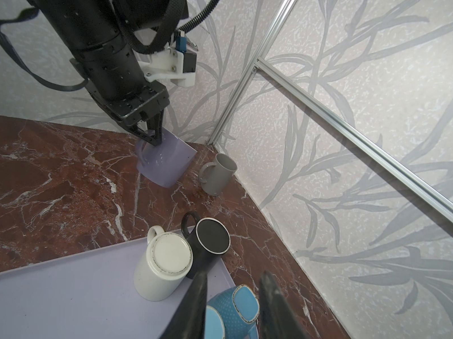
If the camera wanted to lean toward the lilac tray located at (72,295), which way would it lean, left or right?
left
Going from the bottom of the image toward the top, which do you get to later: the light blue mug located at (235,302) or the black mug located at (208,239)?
the black mug
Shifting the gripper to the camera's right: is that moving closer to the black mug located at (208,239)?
no
